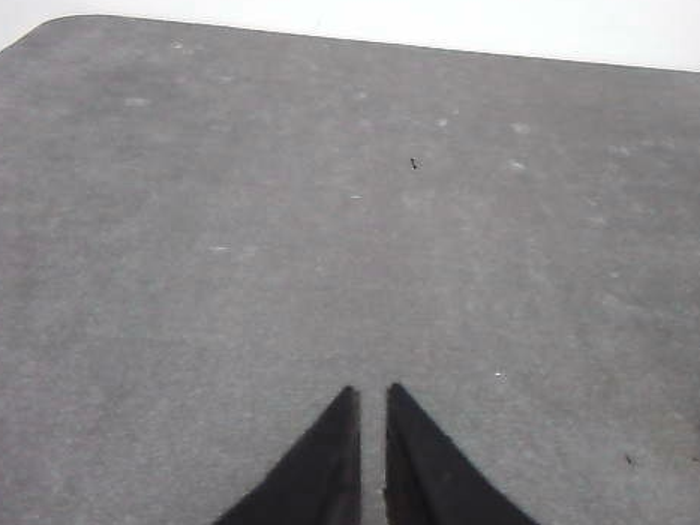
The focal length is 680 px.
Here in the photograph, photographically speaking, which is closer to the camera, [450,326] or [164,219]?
[450,326]

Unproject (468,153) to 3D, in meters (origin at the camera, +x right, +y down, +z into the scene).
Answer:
(0.087, -0.080, 0.495)

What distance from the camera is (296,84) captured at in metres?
0.581

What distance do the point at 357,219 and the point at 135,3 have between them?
414mm

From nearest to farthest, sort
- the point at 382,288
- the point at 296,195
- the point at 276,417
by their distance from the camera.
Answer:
the point at 276,417
the point at 382,288
the point at 296,195

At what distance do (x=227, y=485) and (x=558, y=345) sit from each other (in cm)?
16.8

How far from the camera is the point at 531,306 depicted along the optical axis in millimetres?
350

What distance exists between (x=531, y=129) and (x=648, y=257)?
18.2 centimetres

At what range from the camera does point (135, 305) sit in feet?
1.068

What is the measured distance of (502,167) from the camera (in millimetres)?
483

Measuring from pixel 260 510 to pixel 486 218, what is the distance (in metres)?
0.355

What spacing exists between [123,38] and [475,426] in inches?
20.57

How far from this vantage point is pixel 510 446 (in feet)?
0.894

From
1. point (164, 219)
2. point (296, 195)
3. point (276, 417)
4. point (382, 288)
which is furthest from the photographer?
point (296, 195)

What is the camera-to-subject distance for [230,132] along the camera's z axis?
0.488 m

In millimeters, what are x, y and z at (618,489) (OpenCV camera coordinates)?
(102, 87, 260)

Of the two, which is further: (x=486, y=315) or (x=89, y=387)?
(x=486, y=315)

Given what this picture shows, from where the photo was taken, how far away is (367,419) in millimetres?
278

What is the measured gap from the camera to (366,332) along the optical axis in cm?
32.3

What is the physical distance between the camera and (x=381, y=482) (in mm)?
255

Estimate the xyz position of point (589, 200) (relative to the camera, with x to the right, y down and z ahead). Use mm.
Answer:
(162, -42, 453)

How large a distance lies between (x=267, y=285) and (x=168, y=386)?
0.262 ft

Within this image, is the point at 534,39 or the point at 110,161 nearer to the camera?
the point at 110,161
